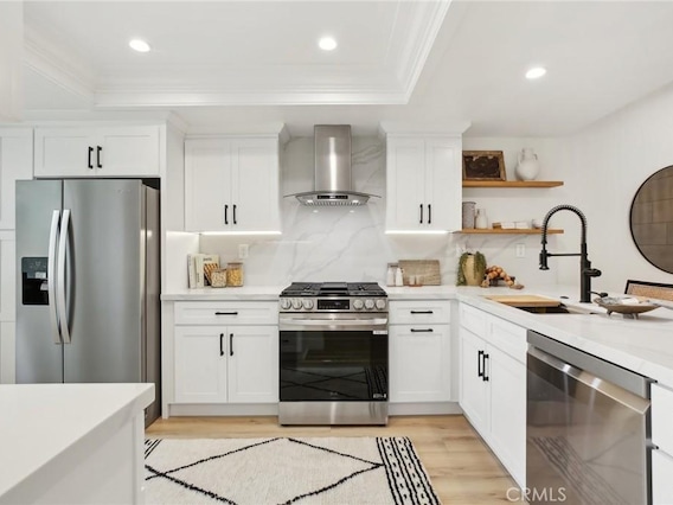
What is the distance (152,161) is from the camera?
9.72ft

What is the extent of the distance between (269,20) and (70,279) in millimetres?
2132

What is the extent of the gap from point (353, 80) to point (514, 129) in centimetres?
162

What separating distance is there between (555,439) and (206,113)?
9.64 ft

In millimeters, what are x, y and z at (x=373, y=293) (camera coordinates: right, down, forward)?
(279, 306, 2874)

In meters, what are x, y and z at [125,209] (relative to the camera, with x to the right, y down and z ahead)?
(-1.48, -0.30, 2.71)

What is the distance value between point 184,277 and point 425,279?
2.13 meters

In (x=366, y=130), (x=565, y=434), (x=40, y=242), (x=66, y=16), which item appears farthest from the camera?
(x=366, y=130)

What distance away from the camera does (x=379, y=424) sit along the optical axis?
9.32ft

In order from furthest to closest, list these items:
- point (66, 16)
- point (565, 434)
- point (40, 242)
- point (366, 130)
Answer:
point (366, 130) → point (40, 242) → point (66, 16) → point (565, 434)

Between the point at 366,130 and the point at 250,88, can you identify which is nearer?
the point at 250,88

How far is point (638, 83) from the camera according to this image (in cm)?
252

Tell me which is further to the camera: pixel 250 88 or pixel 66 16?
pixel 250 88

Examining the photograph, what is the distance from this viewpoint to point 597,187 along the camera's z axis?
337cm

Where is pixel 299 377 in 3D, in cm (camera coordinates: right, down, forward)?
(-27, 92, 284)

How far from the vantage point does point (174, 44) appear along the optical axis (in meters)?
2.33

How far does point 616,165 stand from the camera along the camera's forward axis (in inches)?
124

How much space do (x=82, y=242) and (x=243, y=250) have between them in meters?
1.27

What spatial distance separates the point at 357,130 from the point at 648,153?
2.24 meters

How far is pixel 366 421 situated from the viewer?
9.27ft

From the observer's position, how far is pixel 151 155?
296cm

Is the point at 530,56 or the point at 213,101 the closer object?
the point at 530,56

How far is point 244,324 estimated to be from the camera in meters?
2.95
